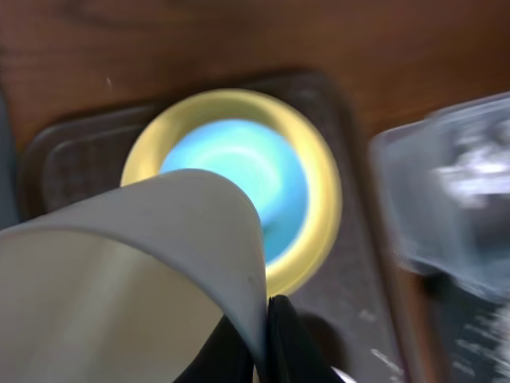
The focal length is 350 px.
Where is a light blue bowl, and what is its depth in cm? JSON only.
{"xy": [234, 148], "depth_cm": 30.1}
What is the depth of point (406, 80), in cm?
34.1
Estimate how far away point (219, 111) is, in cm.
30.6
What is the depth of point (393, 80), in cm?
33.9
